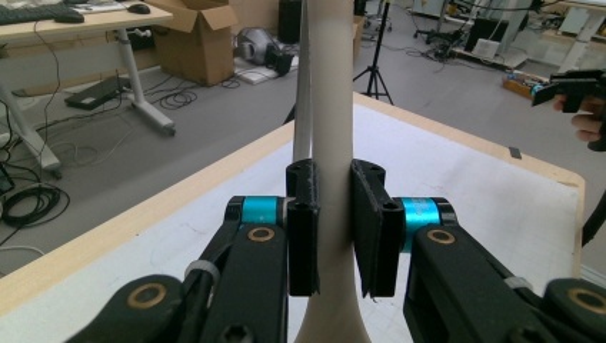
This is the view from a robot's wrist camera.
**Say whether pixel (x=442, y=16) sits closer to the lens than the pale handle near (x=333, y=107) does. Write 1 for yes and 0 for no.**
0

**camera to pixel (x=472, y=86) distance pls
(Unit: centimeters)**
Approximately 273.7 centimeters

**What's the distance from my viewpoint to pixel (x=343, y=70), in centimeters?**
Approximately 10.3 centimeters

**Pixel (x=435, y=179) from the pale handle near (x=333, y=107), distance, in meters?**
Approximately 0.539 meters

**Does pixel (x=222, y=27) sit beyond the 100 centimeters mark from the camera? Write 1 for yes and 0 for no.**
1

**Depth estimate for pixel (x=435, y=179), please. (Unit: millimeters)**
Approximately 585 millimeters

